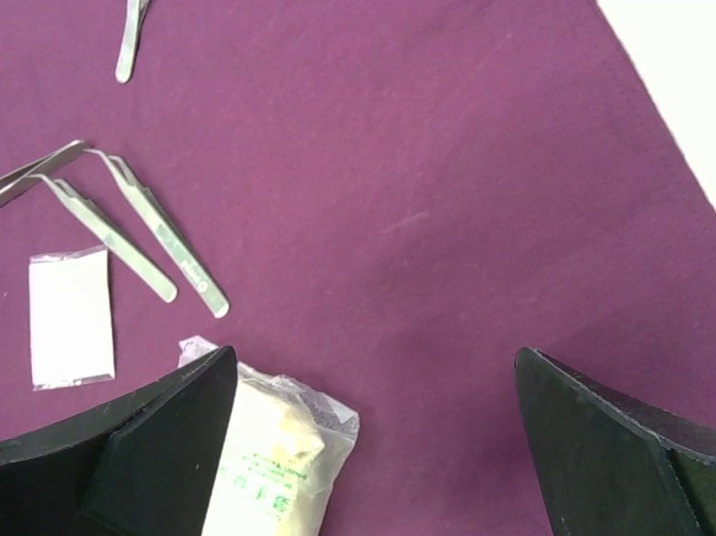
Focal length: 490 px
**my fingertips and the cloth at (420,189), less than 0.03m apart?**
No

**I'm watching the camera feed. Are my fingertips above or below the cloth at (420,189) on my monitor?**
Below

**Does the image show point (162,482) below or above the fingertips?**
Below

